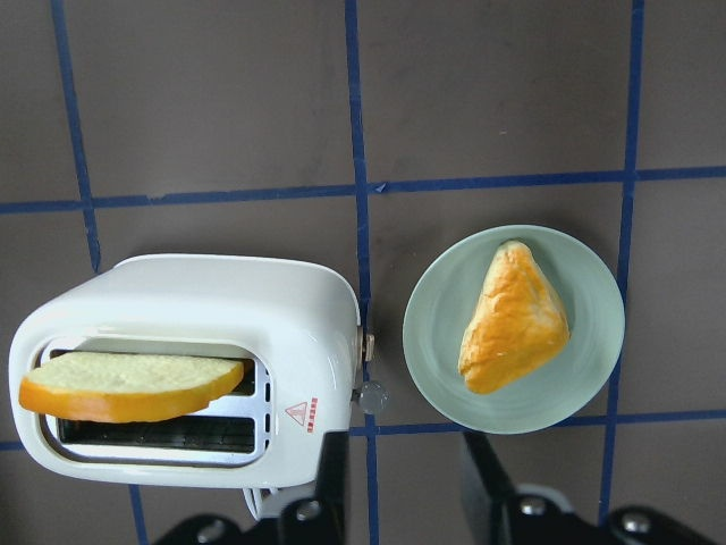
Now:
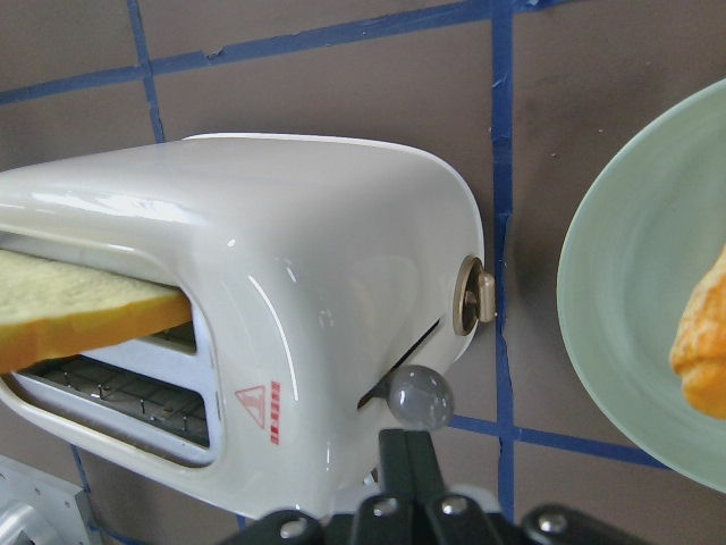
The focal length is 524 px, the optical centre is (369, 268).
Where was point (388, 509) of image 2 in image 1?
on the gripper
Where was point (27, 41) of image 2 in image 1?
out of view
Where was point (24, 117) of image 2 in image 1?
out of view
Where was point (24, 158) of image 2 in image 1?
out of view
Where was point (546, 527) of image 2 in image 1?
on the gripper
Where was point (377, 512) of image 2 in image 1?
on the gripper
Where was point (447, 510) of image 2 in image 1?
on the gripper
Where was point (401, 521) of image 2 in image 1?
on the gripper
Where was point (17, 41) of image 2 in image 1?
out of view
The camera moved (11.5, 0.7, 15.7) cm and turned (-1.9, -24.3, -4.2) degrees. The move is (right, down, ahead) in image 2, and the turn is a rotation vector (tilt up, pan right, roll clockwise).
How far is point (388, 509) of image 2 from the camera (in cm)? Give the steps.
Same point in image 1: it moves with the camera, so can't triangulate
Estimated depth: about 11.1 cm
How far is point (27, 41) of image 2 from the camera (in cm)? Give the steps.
Same point in image 1: out of view, so can't triangulate
Estimated depth: about 41.0 cm
